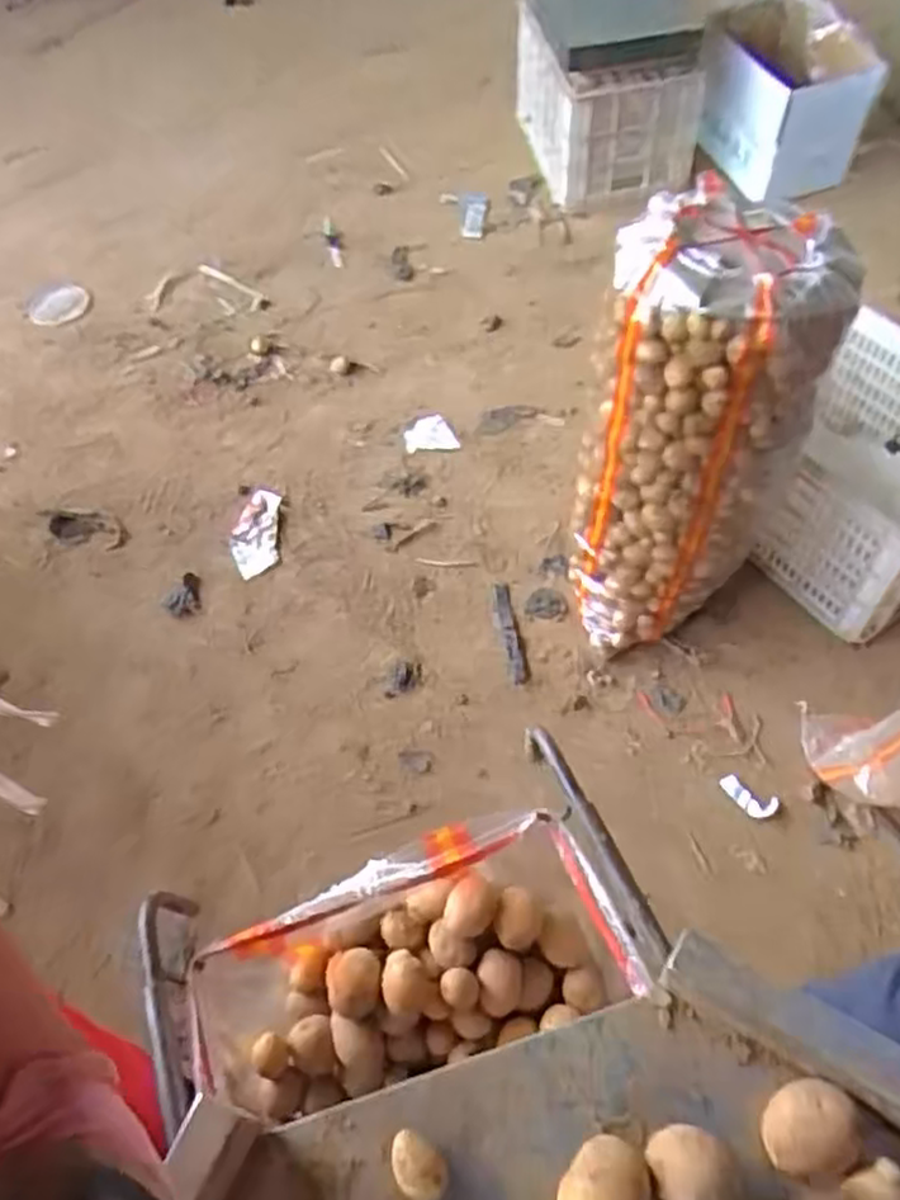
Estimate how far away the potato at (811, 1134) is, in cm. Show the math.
Edges: (759, 1129), (861, 1129)
True size ≈ 5.3 cm
Apparent size = 861 - 759 = 102 px
Focal length ≈ 840 px
Depth = focal length × true size / apparent size = 840 × 5.3 / 102 = 43.6 cm
